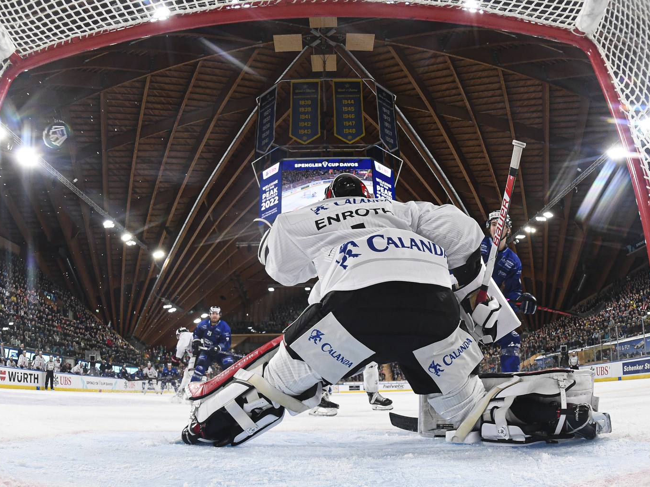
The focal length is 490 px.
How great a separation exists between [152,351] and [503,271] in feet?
107

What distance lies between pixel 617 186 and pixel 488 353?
24.8 ft

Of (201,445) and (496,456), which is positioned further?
(201,445)

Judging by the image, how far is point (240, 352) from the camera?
34244 mm

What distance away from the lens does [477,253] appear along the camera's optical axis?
2.01 meters

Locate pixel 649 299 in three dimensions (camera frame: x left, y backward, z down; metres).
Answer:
(-7.53, -11.21, 1.30)

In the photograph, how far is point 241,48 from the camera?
11.9m

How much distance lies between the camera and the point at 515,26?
7.06 feet

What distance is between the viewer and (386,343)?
171cm

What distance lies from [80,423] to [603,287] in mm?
24124

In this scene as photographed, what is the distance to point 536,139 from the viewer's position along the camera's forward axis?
13.9 meters

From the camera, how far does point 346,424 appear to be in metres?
3.50

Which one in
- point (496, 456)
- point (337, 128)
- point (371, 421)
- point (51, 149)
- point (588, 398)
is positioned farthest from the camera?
point (51, 149)

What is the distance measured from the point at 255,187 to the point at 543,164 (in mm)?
10186

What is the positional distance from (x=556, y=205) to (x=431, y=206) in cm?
1674

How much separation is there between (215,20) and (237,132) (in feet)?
44.6

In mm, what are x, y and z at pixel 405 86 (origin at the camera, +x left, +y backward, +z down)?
(-2328, -14058, -4521)

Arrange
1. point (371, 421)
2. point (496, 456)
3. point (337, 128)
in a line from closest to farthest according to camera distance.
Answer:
point (496, 456)
point (371, 421)
point (337, 128)

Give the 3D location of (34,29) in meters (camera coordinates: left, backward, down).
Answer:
(1.20, -2.05, -0.88)

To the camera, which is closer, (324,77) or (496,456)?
(496,456)

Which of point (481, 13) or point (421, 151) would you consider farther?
point (421, 151)

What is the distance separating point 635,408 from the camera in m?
3.25

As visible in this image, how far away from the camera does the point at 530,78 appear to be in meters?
11.9
